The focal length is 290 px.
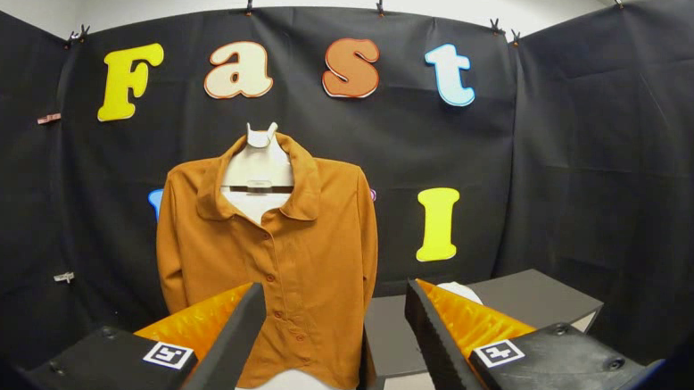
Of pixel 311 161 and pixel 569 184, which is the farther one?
pixel 569 184

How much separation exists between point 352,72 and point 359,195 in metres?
0.609

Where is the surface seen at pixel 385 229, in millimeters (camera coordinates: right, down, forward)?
(136, 142, 1014)

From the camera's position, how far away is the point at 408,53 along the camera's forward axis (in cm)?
94.9

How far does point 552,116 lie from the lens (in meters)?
0.932

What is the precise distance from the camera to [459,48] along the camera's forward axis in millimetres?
982

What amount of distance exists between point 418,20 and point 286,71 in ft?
1.962

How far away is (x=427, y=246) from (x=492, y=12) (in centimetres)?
129.3

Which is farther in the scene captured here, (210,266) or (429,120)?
(429,120)

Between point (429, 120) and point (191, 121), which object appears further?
point (429, 120)

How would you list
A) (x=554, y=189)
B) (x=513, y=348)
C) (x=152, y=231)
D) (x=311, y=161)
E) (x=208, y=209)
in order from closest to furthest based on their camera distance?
(x=513, y=348) → (x=208, y=209) → (x=311, y=161) → (x=152, y=231) → (x=554, y=189)

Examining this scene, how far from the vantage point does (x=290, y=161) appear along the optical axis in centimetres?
54.2

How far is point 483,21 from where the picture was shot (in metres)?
1.013

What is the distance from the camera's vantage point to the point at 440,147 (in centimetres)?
101.6

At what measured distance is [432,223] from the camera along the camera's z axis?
1.042 m

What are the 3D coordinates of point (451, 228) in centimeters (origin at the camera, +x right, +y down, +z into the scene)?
(39.8, 15.1, 106.0)

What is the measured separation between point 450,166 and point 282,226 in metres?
0.738

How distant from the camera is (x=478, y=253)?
110.4cm

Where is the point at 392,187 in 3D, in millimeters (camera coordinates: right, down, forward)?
(159, -26, 1000)

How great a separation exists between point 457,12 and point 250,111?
1034 millimetres

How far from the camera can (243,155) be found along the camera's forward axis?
1.743ft

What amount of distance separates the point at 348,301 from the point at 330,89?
75.1 cm

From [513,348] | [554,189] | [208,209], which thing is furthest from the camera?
[554,189]
